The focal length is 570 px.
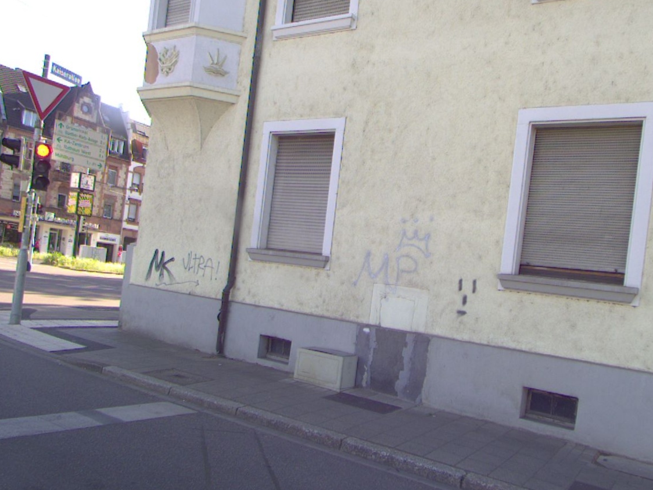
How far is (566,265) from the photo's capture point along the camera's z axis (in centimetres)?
645

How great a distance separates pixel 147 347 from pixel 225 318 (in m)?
1.42

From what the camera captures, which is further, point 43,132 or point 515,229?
point 43,132

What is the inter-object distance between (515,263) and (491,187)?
0.94 m

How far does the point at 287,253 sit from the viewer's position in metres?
8.79

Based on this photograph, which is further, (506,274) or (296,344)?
(296,344)

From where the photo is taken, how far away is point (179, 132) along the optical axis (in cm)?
1015

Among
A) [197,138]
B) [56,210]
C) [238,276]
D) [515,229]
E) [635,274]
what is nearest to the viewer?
[635,274]

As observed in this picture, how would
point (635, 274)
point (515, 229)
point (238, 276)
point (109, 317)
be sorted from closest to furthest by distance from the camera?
point (635, 274), point (515, 229), point (238, 276), point (109, 317)

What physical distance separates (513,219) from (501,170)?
0.60 metres

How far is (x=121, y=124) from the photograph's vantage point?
234 ft

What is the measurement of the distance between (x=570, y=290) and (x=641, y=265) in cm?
75

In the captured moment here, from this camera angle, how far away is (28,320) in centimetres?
1123

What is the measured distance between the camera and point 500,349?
659 cm

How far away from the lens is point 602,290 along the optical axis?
234 inches

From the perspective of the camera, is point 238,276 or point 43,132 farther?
point 43,132

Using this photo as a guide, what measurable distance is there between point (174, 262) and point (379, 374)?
438 cm

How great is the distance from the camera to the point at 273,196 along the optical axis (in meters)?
9.09

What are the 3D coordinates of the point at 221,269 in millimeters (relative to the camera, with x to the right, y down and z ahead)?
(-1677, 383, 9377)

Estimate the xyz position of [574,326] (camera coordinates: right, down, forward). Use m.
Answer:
(2.77, 0.88, 6.19)

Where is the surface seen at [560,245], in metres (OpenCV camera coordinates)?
(2.73, 0.00, 6.53)

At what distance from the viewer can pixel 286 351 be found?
864 centimetres

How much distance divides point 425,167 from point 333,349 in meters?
2.66
